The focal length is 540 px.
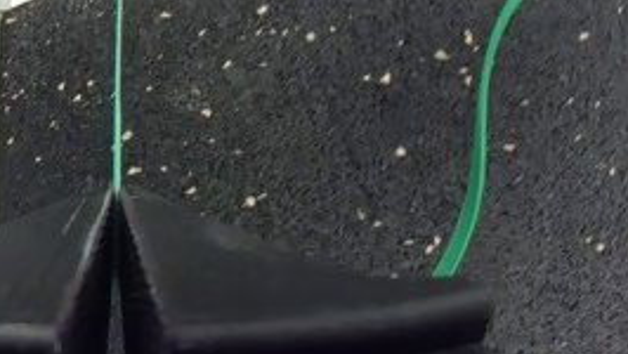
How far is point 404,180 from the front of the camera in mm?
255

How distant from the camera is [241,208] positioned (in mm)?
265

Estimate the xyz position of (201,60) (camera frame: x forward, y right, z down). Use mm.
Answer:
(297, -64, -67)

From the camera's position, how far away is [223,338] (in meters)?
0.04

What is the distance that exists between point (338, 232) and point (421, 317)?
8.09 inches

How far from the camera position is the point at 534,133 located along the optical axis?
0.816ft

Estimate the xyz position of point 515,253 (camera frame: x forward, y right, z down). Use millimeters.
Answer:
(234, 94, 38)

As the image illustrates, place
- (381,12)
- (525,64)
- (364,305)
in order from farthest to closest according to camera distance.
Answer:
(381,12) → (525,64) → (364,305)

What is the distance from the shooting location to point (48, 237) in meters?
0.07

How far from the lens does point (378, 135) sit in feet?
0.86

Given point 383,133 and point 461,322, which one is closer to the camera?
point 461,322

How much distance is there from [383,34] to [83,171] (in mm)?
184

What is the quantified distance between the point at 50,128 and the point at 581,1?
0.32m

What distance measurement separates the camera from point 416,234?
24.6cm

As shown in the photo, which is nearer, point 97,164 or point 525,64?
point 525,64

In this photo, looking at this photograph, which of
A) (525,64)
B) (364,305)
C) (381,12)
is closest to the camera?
(364,305)

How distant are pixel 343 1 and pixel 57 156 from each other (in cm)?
19.1

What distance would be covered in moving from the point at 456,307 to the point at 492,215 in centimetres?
20.5

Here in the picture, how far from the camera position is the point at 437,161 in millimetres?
255

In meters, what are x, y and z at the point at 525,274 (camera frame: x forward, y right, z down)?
(0.231, 0.099, 0.047)

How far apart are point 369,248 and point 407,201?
27 mm

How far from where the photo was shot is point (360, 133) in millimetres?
266

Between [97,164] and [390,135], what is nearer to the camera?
[390,135]
